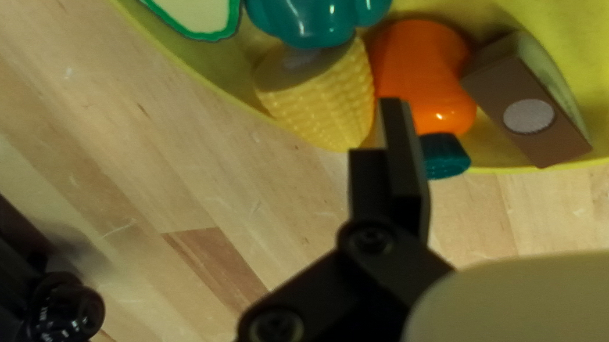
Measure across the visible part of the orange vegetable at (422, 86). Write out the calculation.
Physical size ≈ 3.7 cm
Edge pixels: (415, 19), (427, 133)
Apparent size = √((427 - 415)² + (133 - 19)²) = 115 px
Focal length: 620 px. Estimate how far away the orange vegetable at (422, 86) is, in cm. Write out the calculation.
Distance = focal length × physical size / apparent size = 620 × 3.7 / 115 = 19.9 cm
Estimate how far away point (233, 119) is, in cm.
25.6
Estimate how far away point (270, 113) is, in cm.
19.6
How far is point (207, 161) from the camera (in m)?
0.277
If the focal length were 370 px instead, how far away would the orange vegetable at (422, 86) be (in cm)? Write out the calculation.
Distance = focal length × physical size / apparent size = 370 × 3.7 / 115 = 11.9 cm
